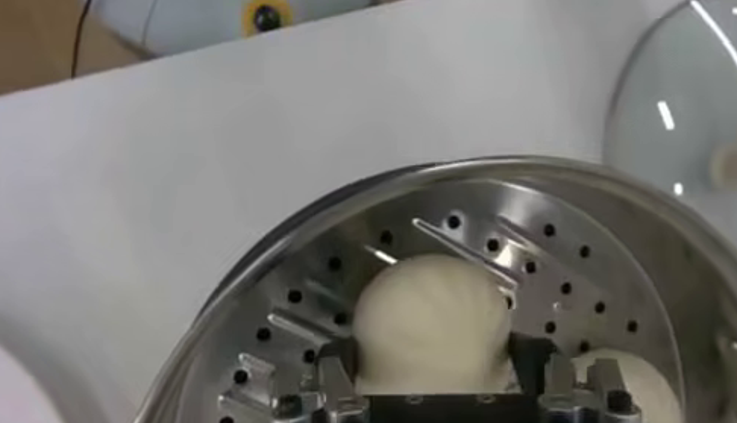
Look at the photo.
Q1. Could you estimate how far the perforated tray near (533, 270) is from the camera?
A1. 0.266 meters

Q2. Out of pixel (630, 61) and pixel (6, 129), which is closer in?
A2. Pixel (6, 129)

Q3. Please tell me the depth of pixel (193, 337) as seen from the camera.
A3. 0.173 meters

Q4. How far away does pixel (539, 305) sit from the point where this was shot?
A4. 0.265 meters

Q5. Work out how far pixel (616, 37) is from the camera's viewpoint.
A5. 0.431 meters

